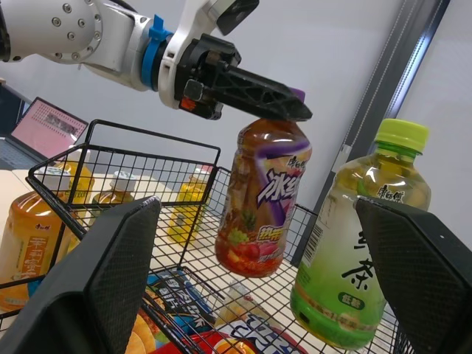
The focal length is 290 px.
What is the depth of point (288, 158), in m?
0.202
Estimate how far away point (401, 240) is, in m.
0.077
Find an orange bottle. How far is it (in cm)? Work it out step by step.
Pixel: (273, 155)
Endpoints: (246, 275), (279, 120)
Span in the image = sqrt((279 - 246)^2 + (275 - 120)^2) = 158 px
True span: about 11.9 cm
Depth = focal length * true span / span in the image = 290 * 11.9 / 158 = 21.8 cm
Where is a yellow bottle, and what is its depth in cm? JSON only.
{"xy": [192, 191], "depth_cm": 54.7}
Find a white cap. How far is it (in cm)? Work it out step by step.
Pixel: (123, 181)
Endpoints: (113, 179), (135, 183)
Span in the image = sqrt((135 - 113)^2 + (183 - 179)^2) = 22 px
True span: about 2.8 cm
Depth = focal length * true span / span in the image = 290 * 2.8 / 22 = 36.9 cm
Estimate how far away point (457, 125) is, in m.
0.615
